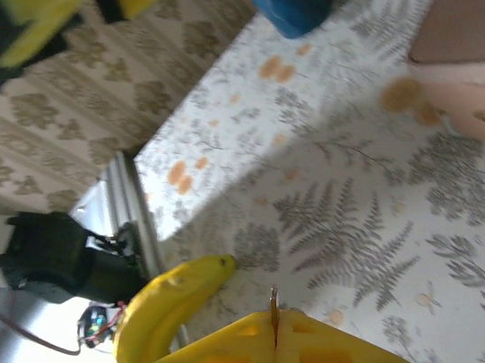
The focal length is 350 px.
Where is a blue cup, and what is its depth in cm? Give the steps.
Location: (294, 0)
Edge pixels: (258, 10), (330, 10)
Size in the image = 330 - 258 = 72 px
True size ~ 9.2 cm
Depth = focal length * true size / size in the image = 350 * 9.2 / 72 = 44.7 cm
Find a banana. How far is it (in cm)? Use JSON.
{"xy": [173, 295], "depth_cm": 32.5}
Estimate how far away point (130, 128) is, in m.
0.678
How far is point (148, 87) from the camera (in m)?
0.649
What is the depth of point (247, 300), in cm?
33.3
